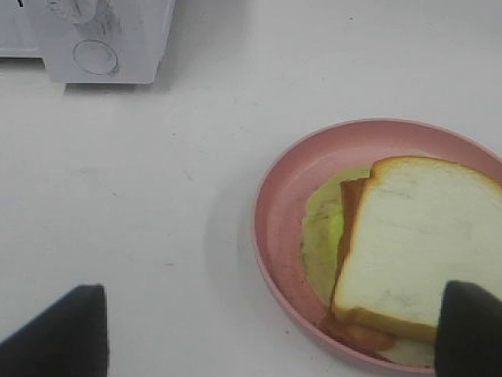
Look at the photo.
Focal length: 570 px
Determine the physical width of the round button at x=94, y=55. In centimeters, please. 3.6 centimeters
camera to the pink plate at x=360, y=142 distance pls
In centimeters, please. 46.6 centimeters
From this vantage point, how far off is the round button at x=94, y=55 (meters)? 0.489 meters
